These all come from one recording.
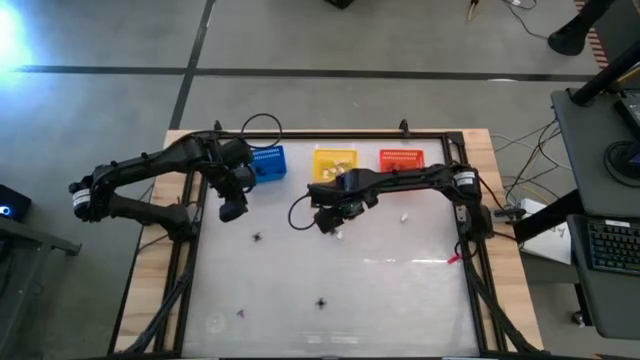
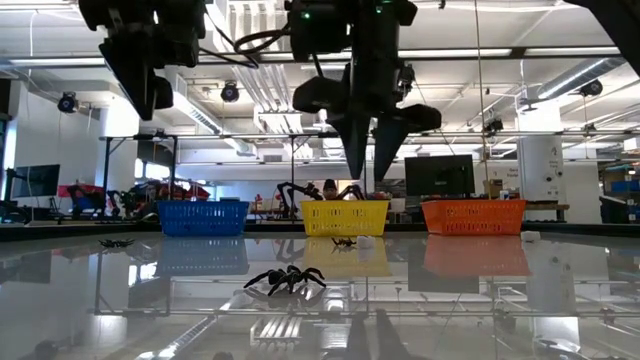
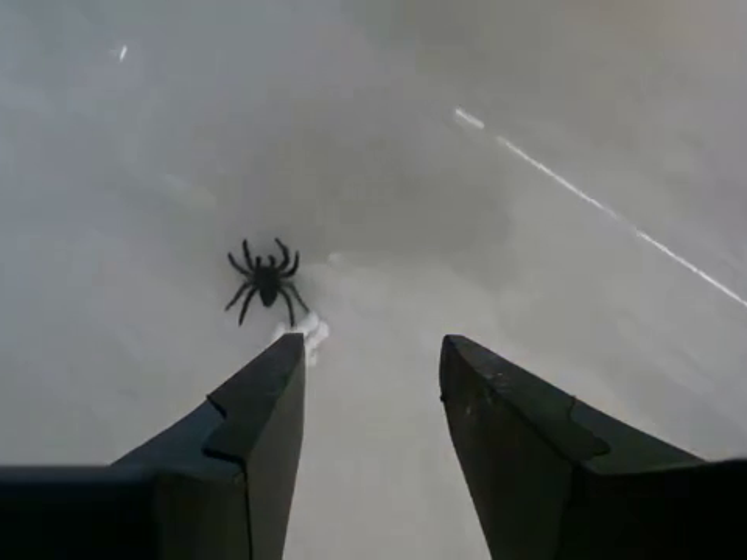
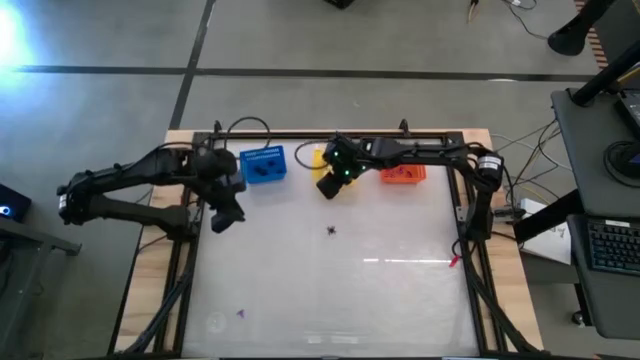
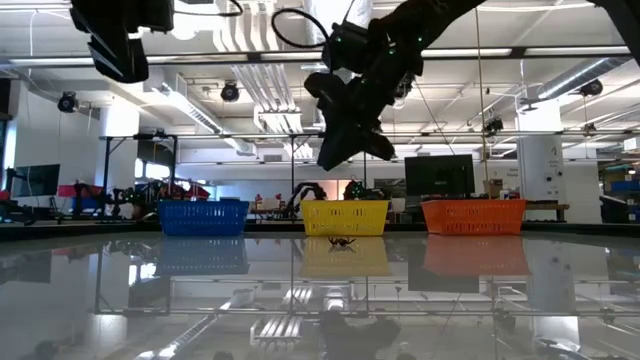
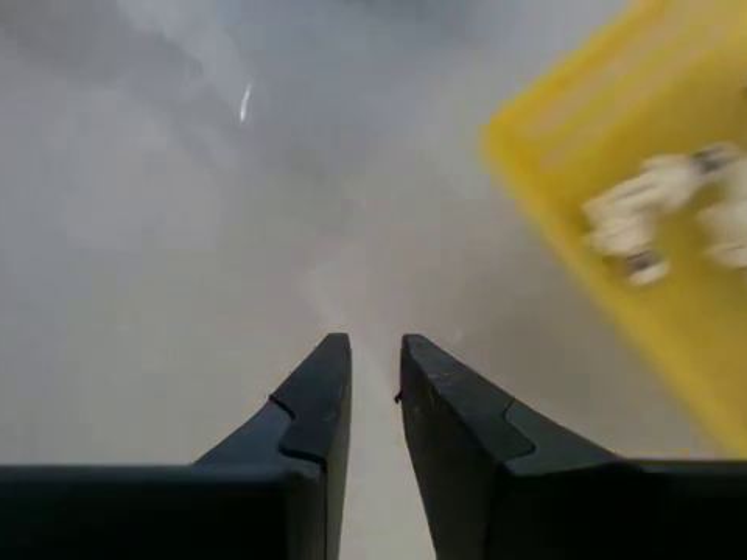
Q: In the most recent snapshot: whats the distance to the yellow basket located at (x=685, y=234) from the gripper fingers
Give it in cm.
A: 13.3 centimeters.
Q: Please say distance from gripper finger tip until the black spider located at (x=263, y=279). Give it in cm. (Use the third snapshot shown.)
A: 8.6 centimeters.
